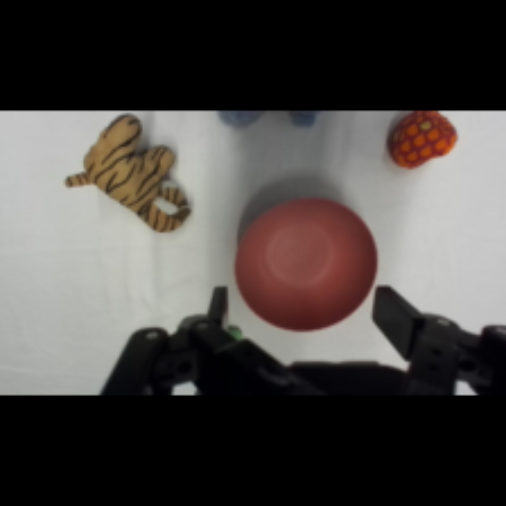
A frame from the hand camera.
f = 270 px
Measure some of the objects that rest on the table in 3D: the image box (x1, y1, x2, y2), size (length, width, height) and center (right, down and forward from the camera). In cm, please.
1. tiger plush toy: [66, 115, 190, 233]; [11.8, 10.1, 7.3]; [-12.6, -8.3, 33.3] cm
2. red bowl: [235, 199, 377, 332]; [17.0, 17.0, 5.4]; [6.6, 1.7, 36.9] cm

